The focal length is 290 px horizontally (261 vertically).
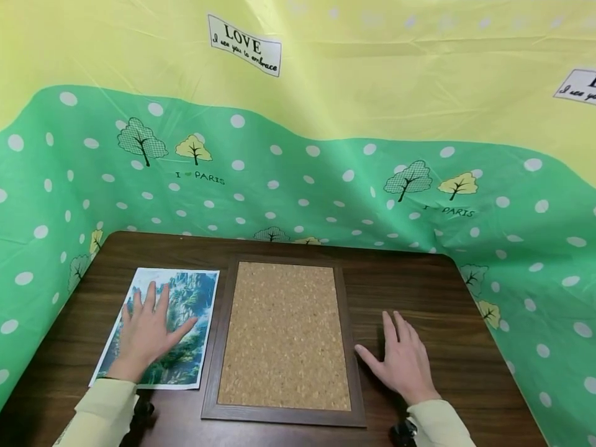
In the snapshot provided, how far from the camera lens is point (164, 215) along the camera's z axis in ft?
2.488

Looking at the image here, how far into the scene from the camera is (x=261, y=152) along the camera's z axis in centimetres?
58.8

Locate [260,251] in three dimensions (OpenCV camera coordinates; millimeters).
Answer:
(-107, 87, 806)

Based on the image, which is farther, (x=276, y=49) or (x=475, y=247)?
(x=475, y=247)

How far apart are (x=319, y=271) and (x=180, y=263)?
1.213 feet

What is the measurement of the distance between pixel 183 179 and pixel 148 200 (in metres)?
0.141

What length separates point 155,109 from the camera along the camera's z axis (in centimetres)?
51.4

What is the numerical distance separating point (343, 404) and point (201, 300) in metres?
0.383

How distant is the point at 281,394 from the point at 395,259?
49.6 cm

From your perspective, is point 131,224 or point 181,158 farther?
point 131,224

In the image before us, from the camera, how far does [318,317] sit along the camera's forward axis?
0.676 meters

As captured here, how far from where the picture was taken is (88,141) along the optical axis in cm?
55.7

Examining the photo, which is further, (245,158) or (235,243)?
(235,243)

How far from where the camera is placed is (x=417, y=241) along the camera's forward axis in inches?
31.87

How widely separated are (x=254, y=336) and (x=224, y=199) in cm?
35.7

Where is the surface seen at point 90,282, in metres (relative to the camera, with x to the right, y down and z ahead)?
(-0.508, 0.161, 0.665)

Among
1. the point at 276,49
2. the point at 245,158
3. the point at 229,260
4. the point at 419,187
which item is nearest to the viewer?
the point at 276,49

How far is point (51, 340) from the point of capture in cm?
56.1

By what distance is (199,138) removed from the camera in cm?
55.6

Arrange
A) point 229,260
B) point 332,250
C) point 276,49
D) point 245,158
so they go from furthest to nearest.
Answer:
point 332,250 > point 229,260 > point 245,158 > point 276,49

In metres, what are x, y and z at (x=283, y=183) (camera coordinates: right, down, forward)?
(-0.034, -0.101, 0.652)

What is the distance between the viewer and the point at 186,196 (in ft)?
2.277

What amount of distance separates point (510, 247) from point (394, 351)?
384mm
